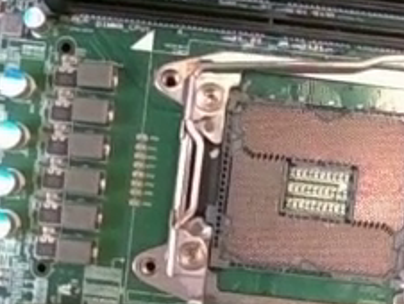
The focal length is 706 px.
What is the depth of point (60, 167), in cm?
21.0
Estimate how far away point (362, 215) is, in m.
0.208
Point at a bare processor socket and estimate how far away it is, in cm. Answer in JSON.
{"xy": [320, 186], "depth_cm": 20.8}
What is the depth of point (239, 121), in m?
0.207
